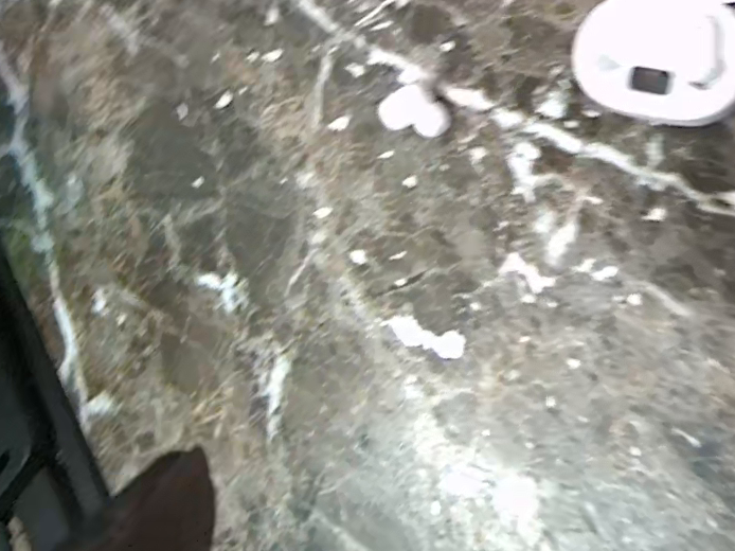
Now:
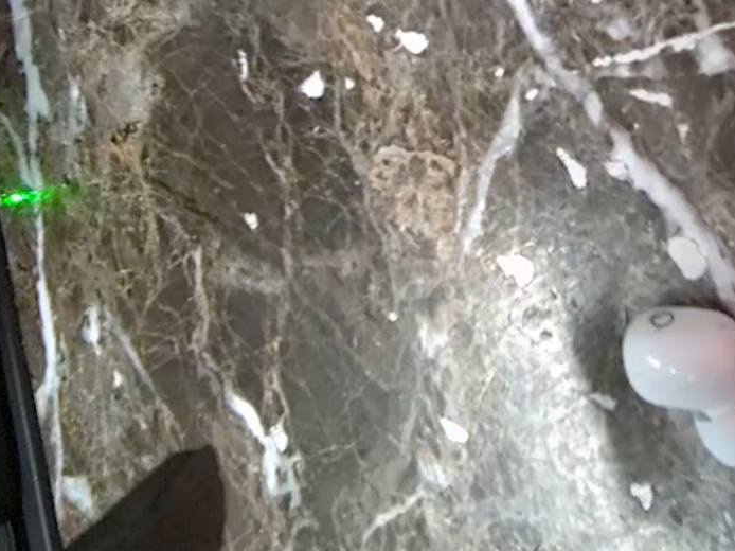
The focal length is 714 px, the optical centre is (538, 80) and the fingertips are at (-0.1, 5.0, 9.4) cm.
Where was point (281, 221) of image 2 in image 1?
[215, 173]
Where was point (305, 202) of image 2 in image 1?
[227, 156]
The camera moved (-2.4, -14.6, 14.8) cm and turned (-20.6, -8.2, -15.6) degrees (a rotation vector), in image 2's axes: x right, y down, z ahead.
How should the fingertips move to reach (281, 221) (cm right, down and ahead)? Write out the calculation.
In image 1: (215, 173)
Lens distortion: small
Without the rotation = (215, 173) rotated by (20.6, 8.2, 15.6) degrees = (344, -159)
Parallax in y = -159 − 221 = -380 px
Pixels from centre = -159 − 80 = -239 px
Depth = (focal length × move down − pixels from centre × move ahead) ÷ parallax = (714 × (-14.6) − (-239) × 14.8) ÷ (-380) = (-10424.4 − (-3537.2)) ÷ (-380) = -6887.2 ÷ (-380) = 18.1 cm
Right of the camera ≈ -6.5 cm
Down from the camera ≈ 3.3 cm
From the fingertips = (right, down, depth) − fingertips = (-6.5, 3.3, 18.1) − (-0.1, 5.0, 9.4) = (-6.4, -1.7, 8.7) cm
Between the fingers? no
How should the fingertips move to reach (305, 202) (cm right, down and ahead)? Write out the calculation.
In image 1: (227, 156)
Lens distortion: small
Without the rotation = (227, 156) rotated by (20.6, 8.2, 15.6) degrees = (357, -173)
Parallax in y = -173 − 202 = -375 px
Pixels from centre = -173 − 80 = -253 px
Depth = (focal length × move down − pixels from centre × move ahead) ÷ parallax = (714 × (-14.6) − (-253) × 14.8) ÷ (-375) = (-10424.4 − (-3744.4)) ÷ (-375) = -6680 ÷ (-375) = 17.8 cm
Right of the camera ≈ -5.8 cm
Down from the camera ≈ 2.8 cm
From the fingertips = (right, down, depth) − fingertips = (-5.8, 2.8, 17.8) − (-0.1, 5.0, 9.4) = (-5.7, -2.2, 8.4) cm
Between the fingers? no
